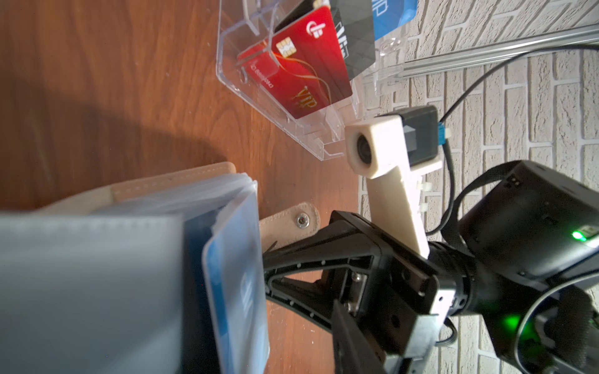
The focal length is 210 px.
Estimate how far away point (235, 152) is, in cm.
12.4
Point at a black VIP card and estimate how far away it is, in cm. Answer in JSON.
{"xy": [356, 29], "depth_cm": 13.7}
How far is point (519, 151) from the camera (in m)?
0.571
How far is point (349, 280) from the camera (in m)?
0.142
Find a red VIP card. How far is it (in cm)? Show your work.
Pixel: (302, 74)
Edges: (261, 84), (340, 49)
Apparent size = √((340 − 261)² + (84 − 49)²) = 86 px
Physical size ≈ 5.4 cm
Depth = focal length × physical size / apparent size = 210 × 5.4 / 86 = 13.2 cm
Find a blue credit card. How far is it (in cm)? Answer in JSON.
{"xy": [394, 13], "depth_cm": 15.2}
